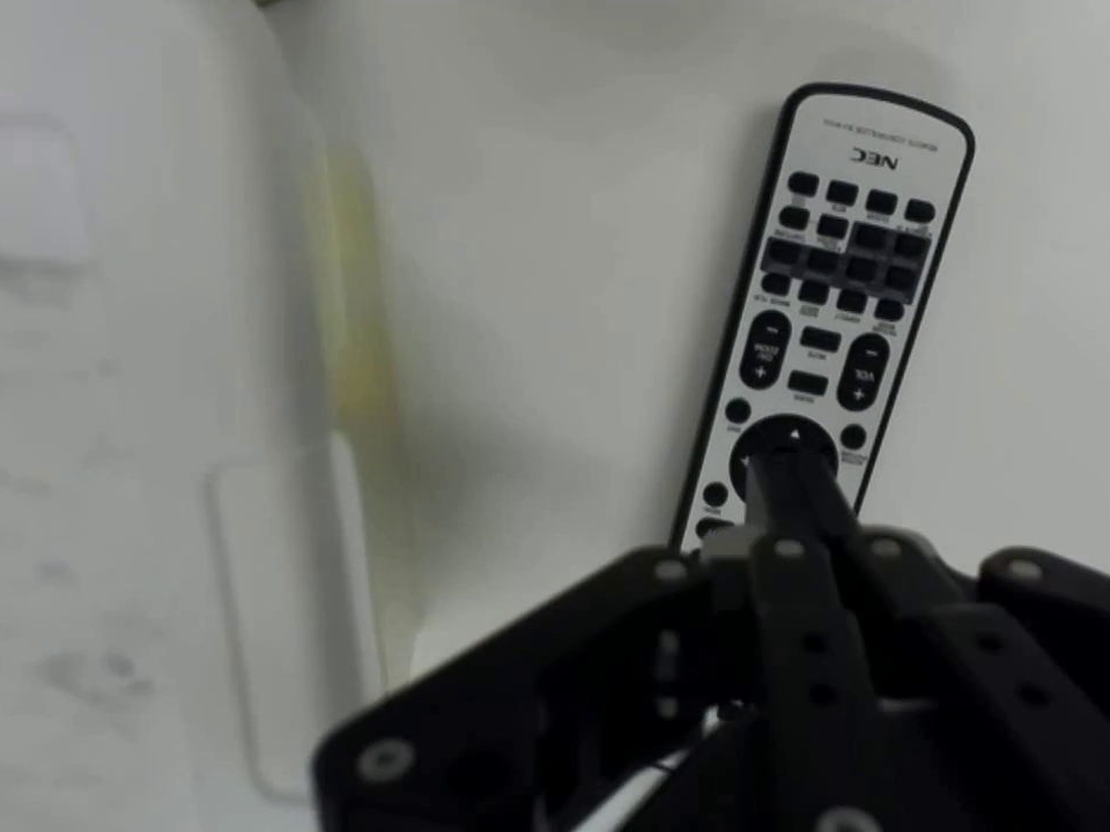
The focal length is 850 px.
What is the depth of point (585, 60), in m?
0.232
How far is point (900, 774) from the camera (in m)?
0.079
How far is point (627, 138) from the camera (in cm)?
23.7
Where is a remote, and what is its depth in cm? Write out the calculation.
Location: (873, 151)
Opposite edges: (734, 307), (909, 353)
Size in pixels = sqrt((909 - 734)^2 + (353 - 307)^2) = 181 px
Physical size: about 5.0 cm
Depth = focal length * physical size / size in pixels = 850 * 5.0 / 181 = 23.5 cm
